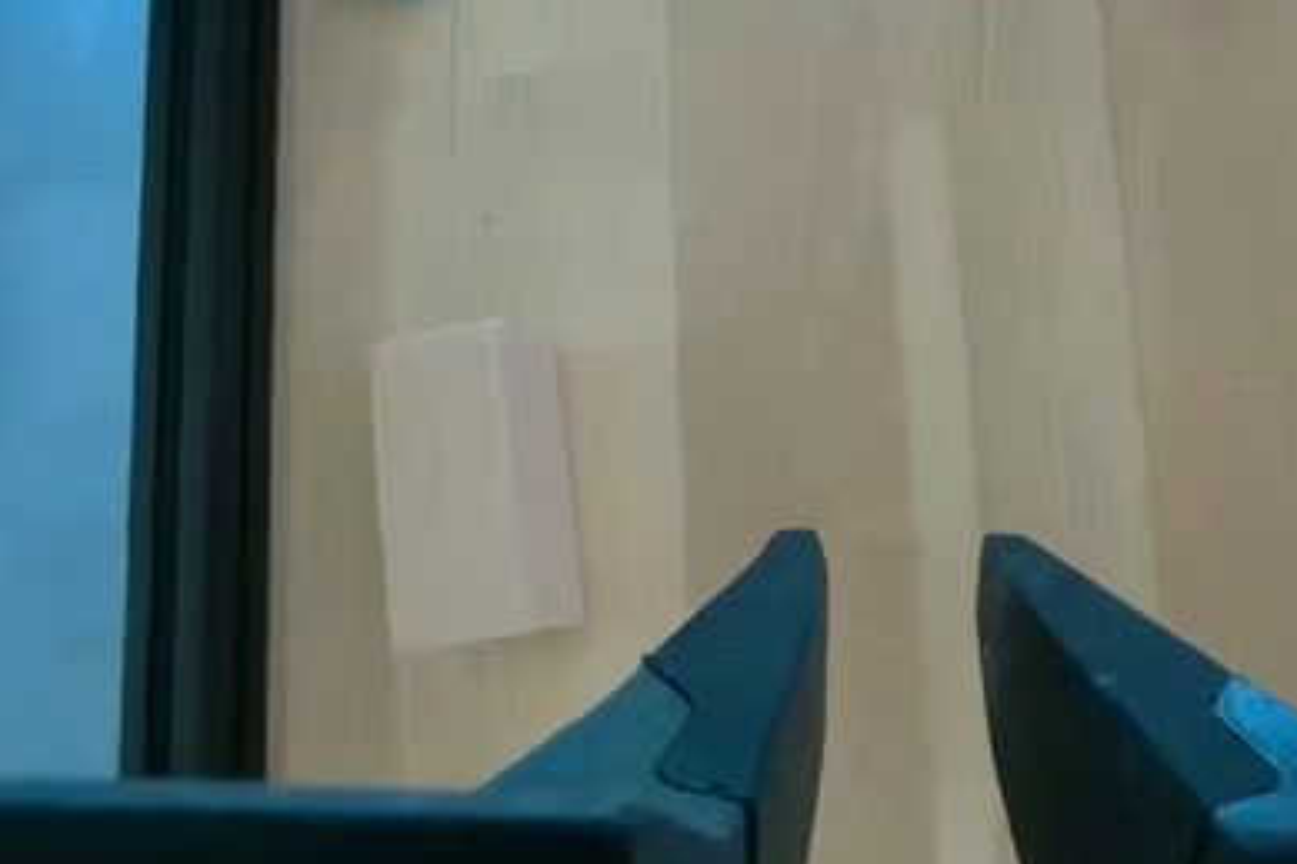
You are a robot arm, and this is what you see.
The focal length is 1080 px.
The estimated depth of the tan block at (471,482) from the camera is 8 inches.
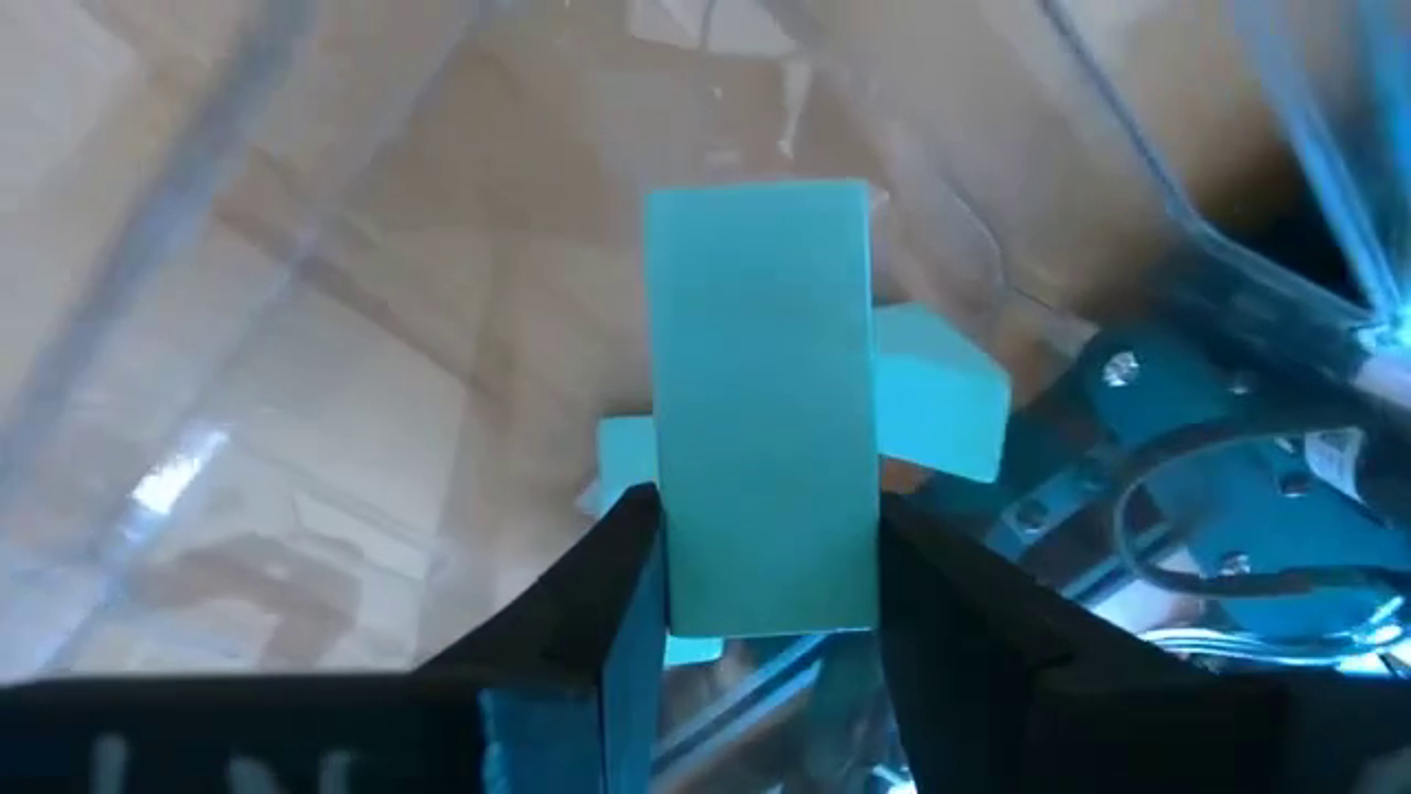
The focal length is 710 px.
The estimated depth of the pale mint green block at (763,378) from the camera is 4 inches.
